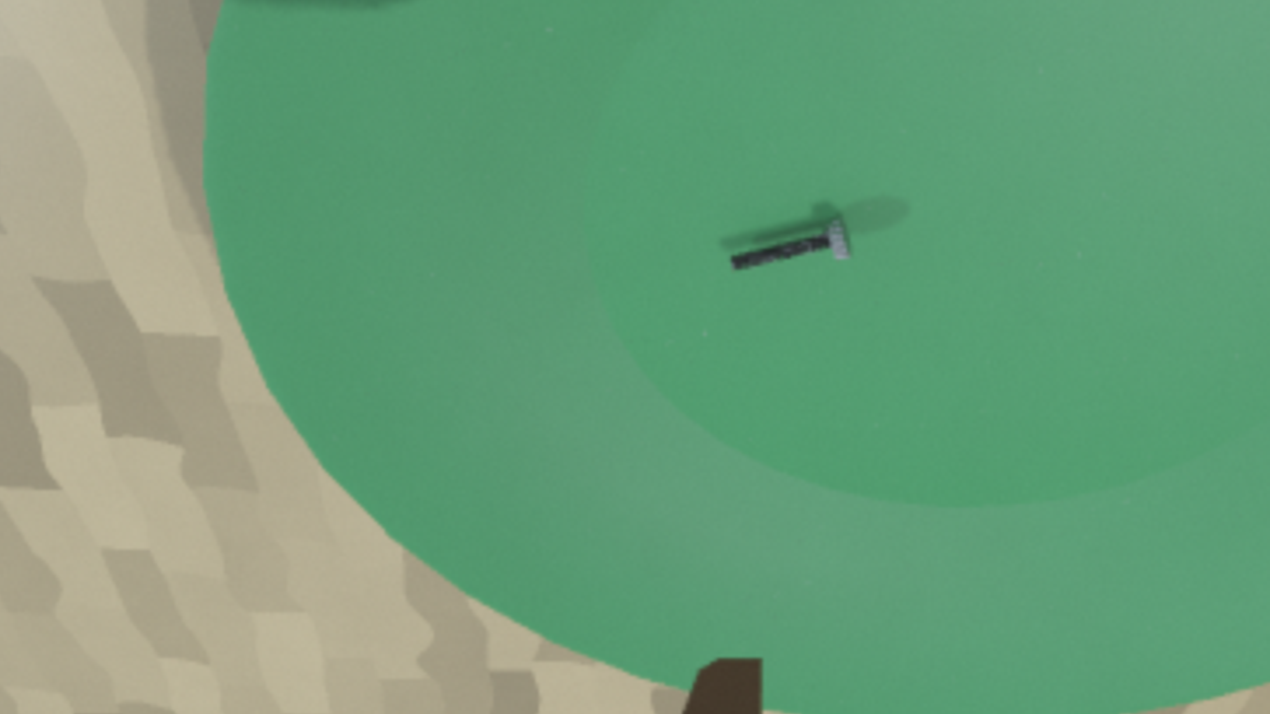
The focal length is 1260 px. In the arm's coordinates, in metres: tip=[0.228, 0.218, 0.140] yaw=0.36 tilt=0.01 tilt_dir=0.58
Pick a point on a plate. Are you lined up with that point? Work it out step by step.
Plate: pixel (1082, 33)
Going straight down, the gripper lands at: (992, 116)
Offset right in the picture ≈ 0.012 m
Offset up in the picture ≈ 0.015 m
Picture right, in the arm's axes = (cos(yaw), sin(yaw)) = (cos(0.36), sin(0.36)) = (0.936, 0.352)
Picture up, in the arm's axes = (-sin(yaw), cos(yaw)) = (-0.352, 0.936)
Move = offset right · picture right + offset up · picture up = 0.012 · (0.936, 0.352) + 0.015 · (-0.352, 0.936) = (0.006, 0.018) m
Goal = tip + move = (0.228, 0.218) + (0.006, 0.018) = (0.234, 0.236) m
Length of the move = √(0.006² + 0.018²) = 0.019 m
Lined up (within 0.02 m)? 0.019 < 0.02, so yes
